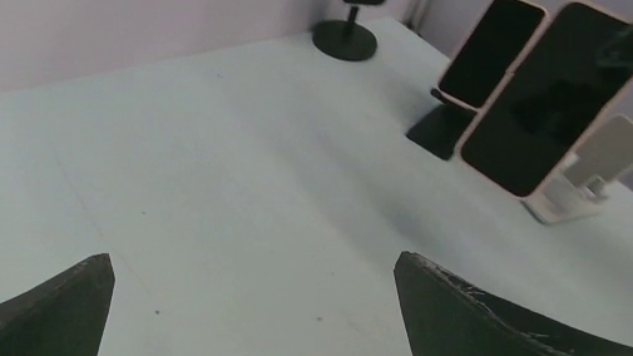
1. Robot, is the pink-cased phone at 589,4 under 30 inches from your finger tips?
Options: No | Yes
Yes
